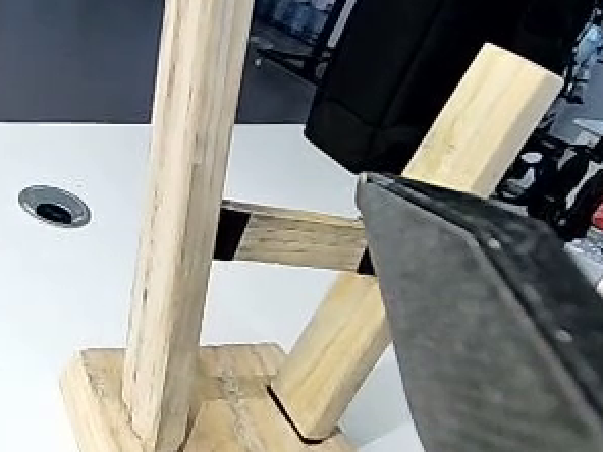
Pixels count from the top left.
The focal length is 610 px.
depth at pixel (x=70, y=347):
13 in
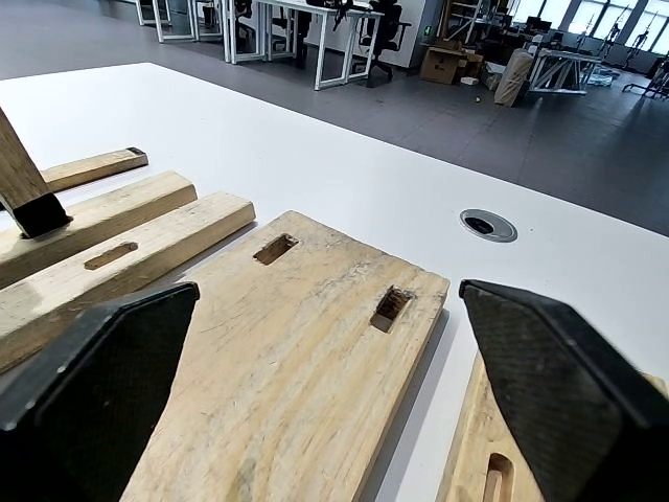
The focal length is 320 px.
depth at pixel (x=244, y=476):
5 in
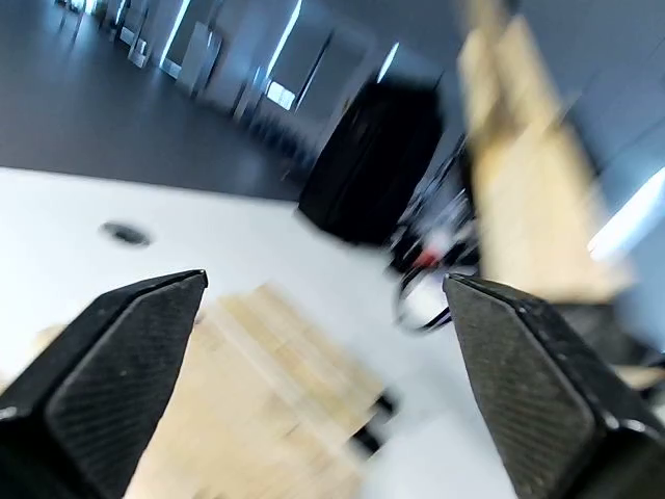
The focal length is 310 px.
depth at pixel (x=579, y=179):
7 in
